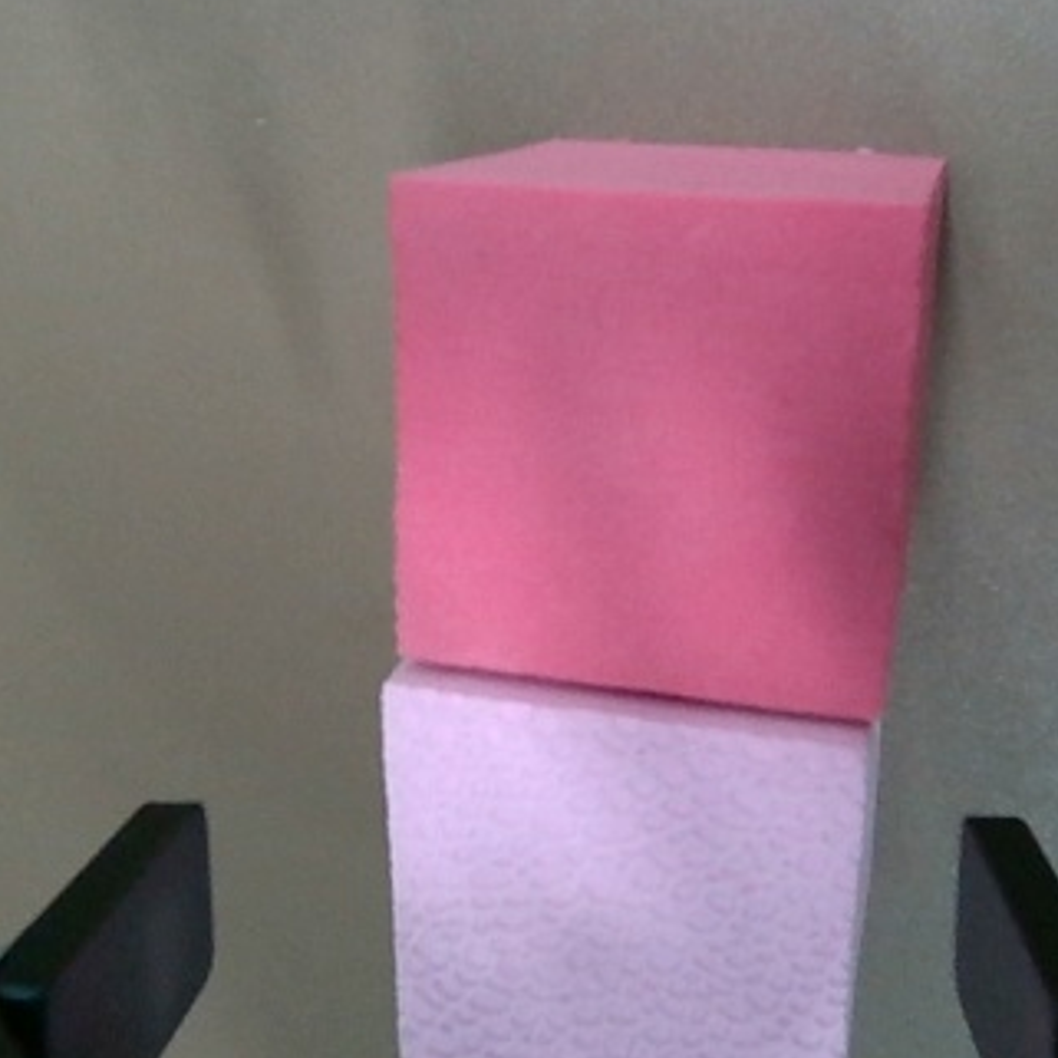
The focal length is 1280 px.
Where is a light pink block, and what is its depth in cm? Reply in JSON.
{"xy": [634, 914], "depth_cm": 15.7}
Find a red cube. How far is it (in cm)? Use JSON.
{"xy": [664, 413], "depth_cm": 14.2}
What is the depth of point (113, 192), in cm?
21.7
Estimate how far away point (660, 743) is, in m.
0.150
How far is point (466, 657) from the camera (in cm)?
15.6
